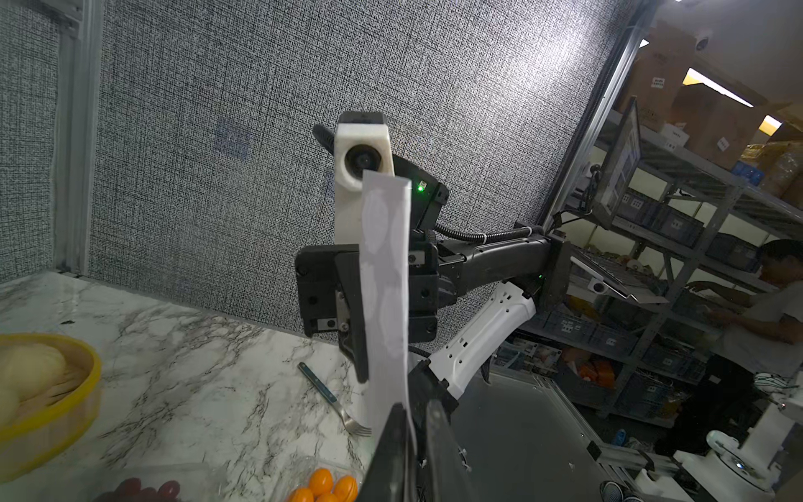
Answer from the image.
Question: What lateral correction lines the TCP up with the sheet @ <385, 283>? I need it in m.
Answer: 0.007 left

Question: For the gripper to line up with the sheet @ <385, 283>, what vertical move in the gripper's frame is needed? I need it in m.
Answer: 0.046 up

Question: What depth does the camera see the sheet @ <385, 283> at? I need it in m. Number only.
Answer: 0.079

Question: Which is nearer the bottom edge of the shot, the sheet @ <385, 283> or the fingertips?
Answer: the fingertips

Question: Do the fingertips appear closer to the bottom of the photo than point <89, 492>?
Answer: no

